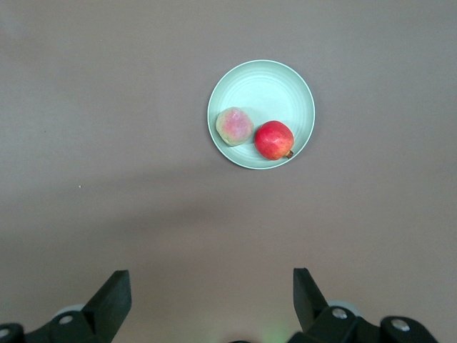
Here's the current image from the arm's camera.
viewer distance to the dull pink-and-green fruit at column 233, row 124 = 536 mm
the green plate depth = 587 mm
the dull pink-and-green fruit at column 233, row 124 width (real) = 67 mm
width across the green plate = 226 mm
